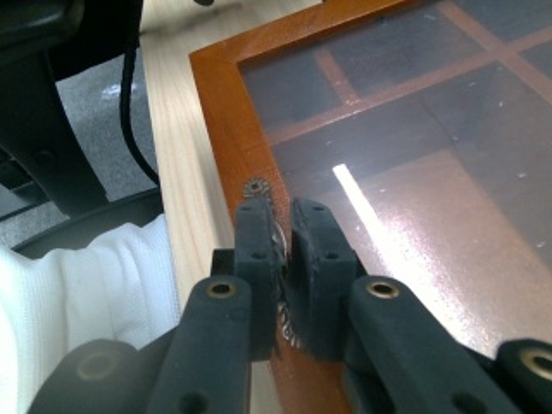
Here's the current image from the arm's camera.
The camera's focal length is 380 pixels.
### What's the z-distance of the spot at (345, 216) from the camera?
16.9 centimeters

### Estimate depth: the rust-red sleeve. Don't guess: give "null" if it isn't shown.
null

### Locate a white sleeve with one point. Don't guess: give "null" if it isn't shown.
(11, 302)

